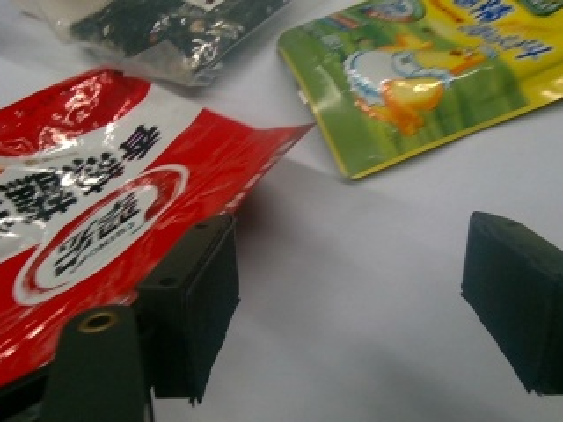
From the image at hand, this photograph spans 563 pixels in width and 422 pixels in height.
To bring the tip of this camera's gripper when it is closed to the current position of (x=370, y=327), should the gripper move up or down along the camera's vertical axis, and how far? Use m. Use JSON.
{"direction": "down", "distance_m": 0.036}

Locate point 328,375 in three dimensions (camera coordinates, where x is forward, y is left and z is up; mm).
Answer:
(131, -16, -57)

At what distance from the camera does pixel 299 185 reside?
0.619ft

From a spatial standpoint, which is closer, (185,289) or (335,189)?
(185,289)

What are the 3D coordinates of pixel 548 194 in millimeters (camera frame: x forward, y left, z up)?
(154, -115, 7)

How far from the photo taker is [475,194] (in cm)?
16.2

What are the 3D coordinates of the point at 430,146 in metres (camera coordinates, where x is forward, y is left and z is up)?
(0.177, -0.071, 0.031)

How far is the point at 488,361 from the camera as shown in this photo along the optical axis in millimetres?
121

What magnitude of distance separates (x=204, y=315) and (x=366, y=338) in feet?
0.259

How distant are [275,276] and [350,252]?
0.109 ft

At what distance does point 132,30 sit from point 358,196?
8.31 inches

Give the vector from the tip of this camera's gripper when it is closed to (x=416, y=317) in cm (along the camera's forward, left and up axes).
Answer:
(2.6, -3.0, -3.3)

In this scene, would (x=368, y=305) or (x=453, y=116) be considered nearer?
(x=368, y=305)

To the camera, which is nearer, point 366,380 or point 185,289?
point 185,289

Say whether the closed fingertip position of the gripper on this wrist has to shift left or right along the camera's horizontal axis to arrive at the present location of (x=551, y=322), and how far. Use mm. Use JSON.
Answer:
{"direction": "right", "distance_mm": 29}

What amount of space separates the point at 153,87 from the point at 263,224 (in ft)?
0.409

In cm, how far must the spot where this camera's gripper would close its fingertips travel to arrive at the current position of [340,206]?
6.5

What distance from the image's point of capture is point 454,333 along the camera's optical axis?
13.0 cm

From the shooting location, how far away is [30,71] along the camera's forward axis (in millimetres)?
331

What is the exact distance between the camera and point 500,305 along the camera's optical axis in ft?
0.260

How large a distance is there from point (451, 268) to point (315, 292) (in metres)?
0.054

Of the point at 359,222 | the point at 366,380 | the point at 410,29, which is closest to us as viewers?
the point at 366,380

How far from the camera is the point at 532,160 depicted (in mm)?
166

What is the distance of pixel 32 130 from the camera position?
0.226 m

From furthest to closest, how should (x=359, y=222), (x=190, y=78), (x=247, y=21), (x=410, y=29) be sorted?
(x=247, y=21), (x=190, y=78), (x=410, y=29), (x=359, y=222)

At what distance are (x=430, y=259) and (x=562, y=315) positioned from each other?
0.087m

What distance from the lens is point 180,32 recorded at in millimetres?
262
